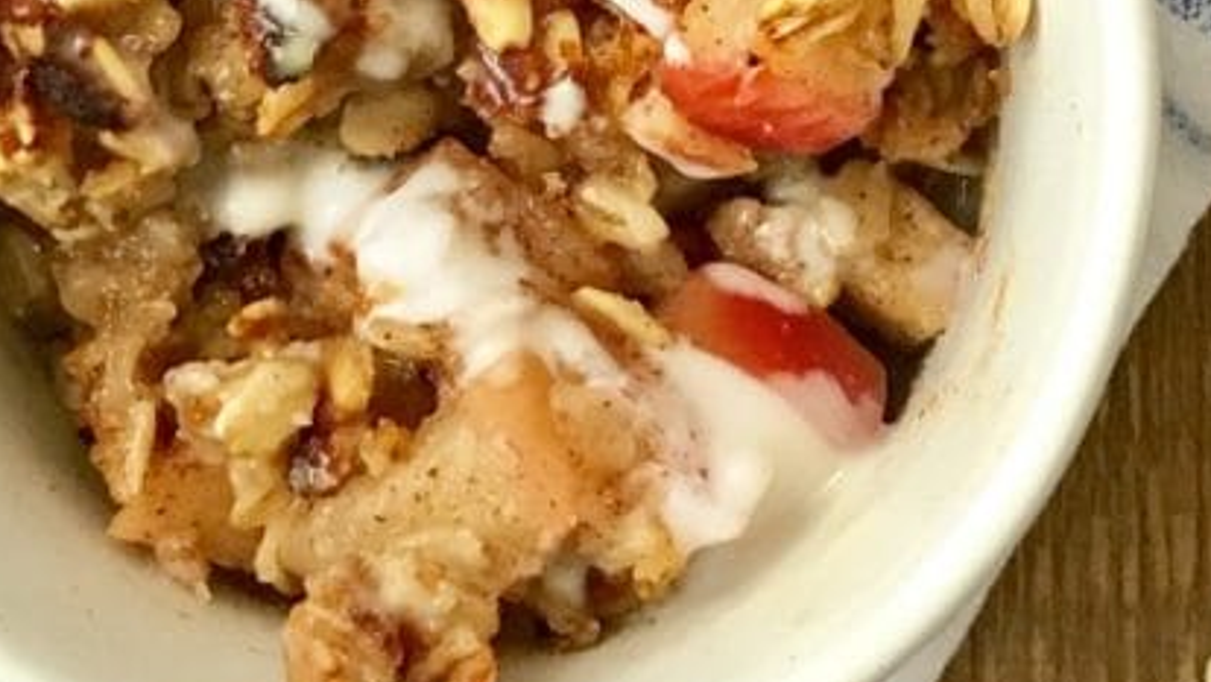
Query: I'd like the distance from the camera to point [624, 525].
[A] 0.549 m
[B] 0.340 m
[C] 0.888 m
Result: [B] 0.340 m
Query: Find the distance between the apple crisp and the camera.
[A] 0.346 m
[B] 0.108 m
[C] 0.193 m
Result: [A] 0.346 m
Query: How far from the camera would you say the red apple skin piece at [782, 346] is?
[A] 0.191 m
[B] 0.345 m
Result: [B] 0.345 m
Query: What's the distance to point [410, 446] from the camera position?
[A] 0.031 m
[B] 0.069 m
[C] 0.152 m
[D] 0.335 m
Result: [D] 0.335 m
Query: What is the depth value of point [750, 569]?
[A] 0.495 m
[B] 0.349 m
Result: [B] 0.349 m
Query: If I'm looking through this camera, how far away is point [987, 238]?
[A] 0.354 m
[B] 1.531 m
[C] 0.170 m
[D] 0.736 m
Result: [A] 0.354 m
